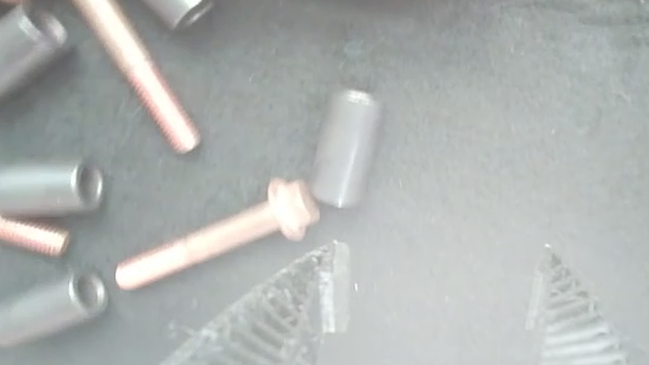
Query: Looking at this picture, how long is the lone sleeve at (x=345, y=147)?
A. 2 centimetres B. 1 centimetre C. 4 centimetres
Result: C
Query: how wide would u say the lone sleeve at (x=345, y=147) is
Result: 2 centimetres.
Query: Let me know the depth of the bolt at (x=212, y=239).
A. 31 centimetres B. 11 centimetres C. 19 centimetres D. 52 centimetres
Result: C
